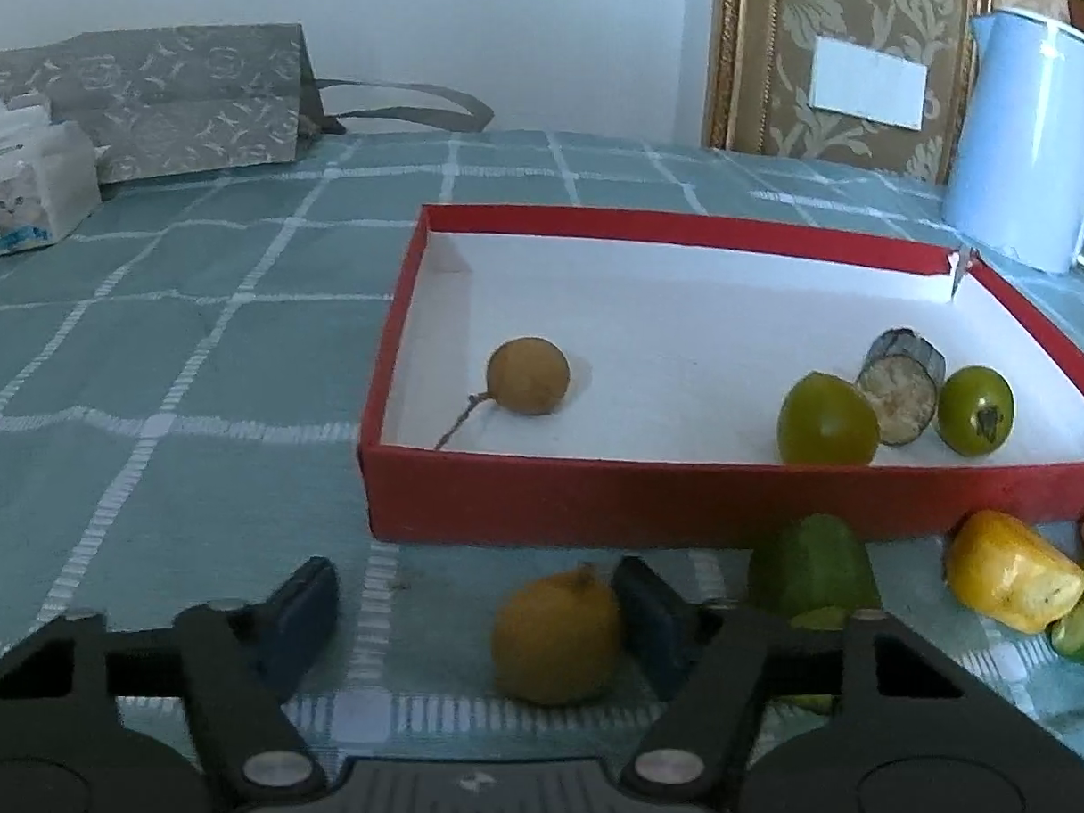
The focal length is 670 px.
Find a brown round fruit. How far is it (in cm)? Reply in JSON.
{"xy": [529, 377], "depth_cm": 21.5}
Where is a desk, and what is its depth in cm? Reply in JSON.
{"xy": [143, 319], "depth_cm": 28.6}
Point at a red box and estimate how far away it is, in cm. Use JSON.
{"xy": [750, 497], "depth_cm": 16.4}
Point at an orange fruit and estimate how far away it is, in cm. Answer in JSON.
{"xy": [555, 649], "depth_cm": 12.4}
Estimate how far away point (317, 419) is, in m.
0.228
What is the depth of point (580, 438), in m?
0.217
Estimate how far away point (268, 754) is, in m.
0.063
